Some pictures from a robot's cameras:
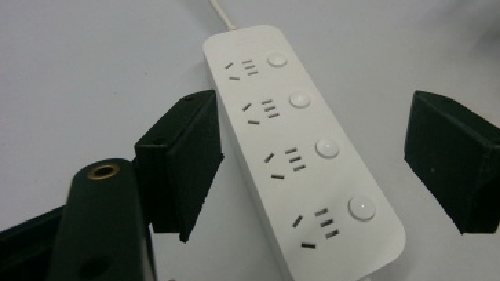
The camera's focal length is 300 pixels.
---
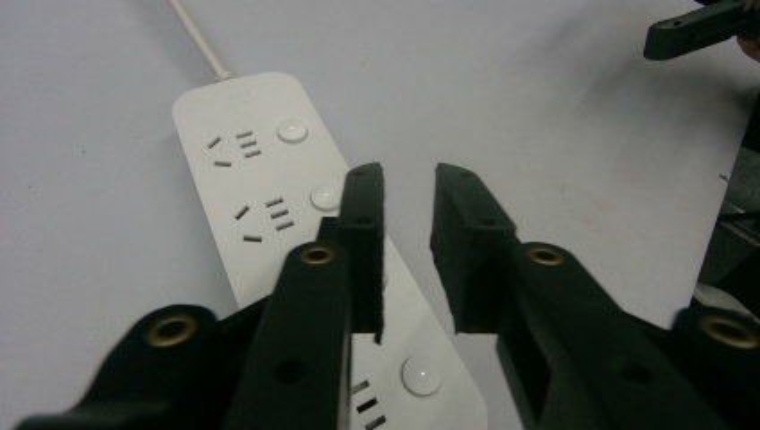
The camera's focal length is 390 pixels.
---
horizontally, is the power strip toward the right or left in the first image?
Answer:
right
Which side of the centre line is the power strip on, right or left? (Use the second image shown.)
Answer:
left
